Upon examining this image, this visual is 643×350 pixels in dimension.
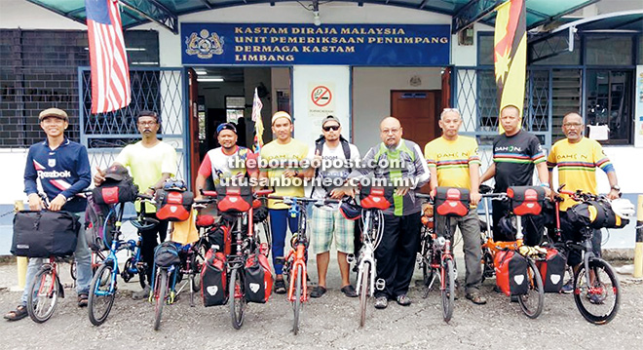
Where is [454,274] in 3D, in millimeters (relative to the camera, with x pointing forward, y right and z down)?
(3852, 1034, 772)

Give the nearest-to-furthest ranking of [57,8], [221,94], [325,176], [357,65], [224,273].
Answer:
[224,273]
[325,176]
[57,8]
[357,65]
[221,94]

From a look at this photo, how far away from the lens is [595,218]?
3859 millimetres

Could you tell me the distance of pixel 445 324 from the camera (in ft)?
12.7

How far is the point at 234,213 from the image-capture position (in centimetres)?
385

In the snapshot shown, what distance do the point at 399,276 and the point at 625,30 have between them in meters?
5.80

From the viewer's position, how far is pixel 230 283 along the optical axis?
11.8ft

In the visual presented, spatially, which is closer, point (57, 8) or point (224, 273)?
point (224, 273)

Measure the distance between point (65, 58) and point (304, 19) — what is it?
3486 millimetres

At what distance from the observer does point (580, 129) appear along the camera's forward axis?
174 inches

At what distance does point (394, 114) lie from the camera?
10047 mm

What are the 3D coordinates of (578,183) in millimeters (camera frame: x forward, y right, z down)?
(4465, 2313, 79)

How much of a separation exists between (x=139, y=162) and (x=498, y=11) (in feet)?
14.2

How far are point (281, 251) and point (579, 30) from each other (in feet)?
18.3

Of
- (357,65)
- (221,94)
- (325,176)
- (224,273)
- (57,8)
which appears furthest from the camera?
(221,94)

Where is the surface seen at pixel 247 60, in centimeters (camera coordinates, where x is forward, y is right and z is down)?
(719, -107, -165)

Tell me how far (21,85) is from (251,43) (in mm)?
3362

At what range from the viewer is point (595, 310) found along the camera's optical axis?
399 centimetres

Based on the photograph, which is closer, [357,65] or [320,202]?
[320,202]

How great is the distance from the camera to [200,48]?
7.13 meters

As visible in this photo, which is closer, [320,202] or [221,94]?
[320,202]

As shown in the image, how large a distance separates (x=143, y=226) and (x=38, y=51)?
4508 mm

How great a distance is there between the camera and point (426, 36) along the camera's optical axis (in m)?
7.30
